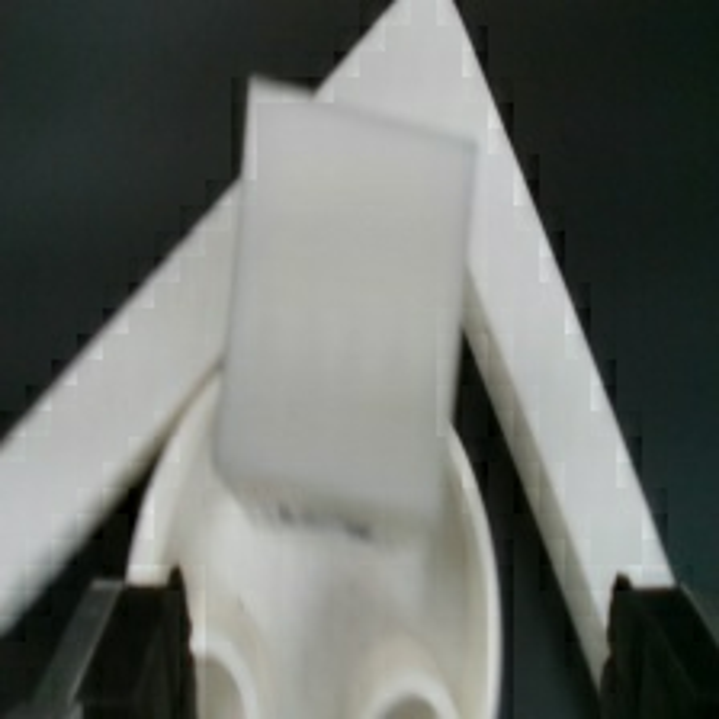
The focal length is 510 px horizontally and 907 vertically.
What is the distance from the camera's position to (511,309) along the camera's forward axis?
0.454ft

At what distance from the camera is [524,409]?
139mm

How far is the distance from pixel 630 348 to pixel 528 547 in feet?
0.167

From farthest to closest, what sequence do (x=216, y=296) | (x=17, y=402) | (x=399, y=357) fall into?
1. (x=17, y=402)
2. (x=216, y=296)
3. (x=399, y=357)

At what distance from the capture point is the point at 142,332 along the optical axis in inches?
5.42

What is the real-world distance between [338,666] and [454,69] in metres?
0.106

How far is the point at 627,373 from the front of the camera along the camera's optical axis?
170mm

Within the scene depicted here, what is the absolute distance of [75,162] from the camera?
0.164 metres

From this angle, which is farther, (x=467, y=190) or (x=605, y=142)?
(x=605, y=142)

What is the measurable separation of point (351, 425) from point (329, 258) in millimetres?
19

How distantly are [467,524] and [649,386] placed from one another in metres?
0.072

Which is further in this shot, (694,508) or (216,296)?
(694,508)

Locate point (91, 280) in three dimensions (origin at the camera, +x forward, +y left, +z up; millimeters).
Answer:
(164, 88, 13)

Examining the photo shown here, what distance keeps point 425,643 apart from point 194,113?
4.77 inches

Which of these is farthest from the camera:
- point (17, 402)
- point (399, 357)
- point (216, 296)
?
point (17, 402)

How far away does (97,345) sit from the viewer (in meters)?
0.138

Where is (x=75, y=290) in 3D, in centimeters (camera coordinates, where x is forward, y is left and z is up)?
(16.4, 9.3, 1.1)

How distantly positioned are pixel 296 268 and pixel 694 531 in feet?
0.488

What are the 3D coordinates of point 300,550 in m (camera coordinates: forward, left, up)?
(0.159, 0.020, -0.035)

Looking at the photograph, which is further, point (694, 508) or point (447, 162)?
point (694, 508)

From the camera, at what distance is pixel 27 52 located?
0.538 feet

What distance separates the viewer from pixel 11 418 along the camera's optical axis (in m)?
0.163

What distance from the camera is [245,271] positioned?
0.321 feet
